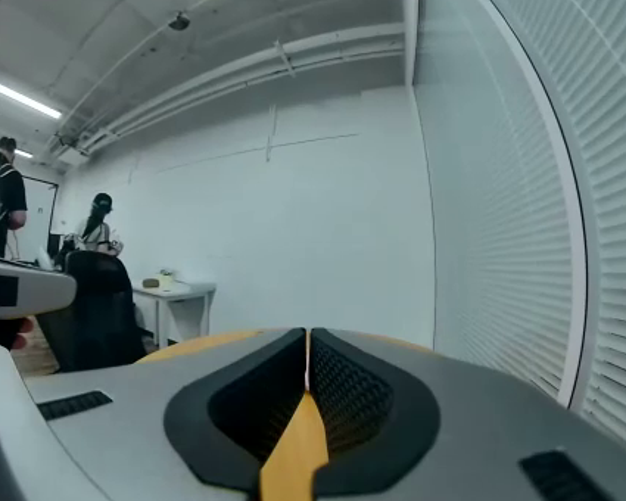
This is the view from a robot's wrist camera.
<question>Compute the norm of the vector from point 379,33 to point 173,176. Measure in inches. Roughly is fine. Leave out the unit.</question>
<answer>107</answer>
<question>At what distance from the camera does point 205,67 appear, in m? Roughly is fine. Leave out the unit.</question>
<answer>2.01</answer>
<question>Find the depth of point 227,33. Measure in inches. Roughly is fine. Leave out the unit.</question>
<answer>62</answer>
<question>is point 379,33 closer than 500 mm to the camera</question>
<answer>No</answer>
